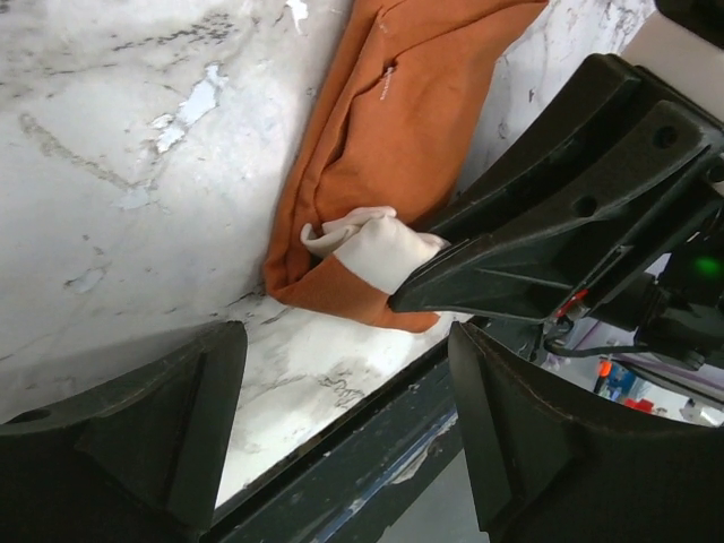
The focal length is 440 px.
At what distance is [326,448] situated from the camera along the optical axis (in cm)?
23.1

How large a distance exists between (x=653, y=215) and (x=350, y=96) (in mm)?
122

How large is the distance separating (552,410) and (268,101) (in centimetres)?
11.2

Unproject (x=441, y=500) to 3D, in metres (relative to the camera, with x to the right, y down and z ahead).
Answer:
(0.067, 0.197, 0.387)

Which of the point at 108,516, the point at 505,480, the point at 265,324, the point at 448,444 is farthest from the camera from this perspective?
the point at 448,444

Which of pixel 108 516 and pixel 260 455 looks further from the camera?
pixel 260 455

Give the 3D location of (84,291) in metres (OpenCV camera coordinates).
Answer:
(-0.072, 0.004, 0.112)

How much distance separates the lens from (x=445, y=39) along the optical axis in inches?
6.00

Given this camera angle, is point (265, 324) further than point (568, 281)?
No

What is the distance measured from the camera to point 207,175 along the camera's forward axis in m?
0.126

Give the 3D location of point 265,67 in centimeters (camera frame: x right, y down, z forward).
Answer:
(-2.9, -6.1, 12.7)

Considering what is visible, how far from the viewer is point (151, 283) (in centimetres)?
12.5

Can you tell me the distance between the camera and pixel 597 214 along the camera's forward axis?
0.524 ft

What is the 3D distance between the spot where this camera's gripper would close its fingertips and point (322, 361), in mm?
53

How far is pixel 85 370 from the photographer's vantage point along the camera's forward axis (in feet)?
0.393

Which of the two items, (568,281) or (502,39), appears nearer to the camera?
(502,39)

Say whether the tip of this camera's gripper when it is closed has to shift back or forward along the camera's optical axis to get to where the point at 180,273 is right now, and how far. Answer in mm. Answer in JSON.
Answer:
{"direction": "back", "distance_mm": 18}

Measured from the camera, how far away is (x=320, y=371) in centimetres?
19.8

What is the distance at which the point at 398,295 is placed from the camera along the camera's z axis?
0.575 feet

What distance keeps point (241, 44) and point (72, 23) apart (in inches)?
1.60

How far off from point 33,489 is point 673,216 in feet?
0.665

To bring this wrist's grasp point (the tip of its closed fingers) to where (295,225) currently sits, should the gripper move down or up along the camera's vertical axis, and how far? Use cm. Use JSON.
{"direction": "up", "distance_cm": 3.7}

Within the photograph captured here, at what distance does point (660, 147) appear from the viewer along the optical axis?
150 millimetres

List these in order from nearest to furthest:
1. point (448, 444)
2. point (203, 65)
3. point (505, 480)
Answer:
point (505, 480)
point (203, 65)
point (448, 444)

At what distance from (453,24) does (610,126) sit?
0.074 m

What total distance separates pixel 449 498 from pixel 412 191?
1.081 feet

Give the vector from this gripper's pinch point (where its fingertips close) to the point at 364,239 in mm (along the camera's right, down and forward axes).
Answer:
(6, -32, 5)
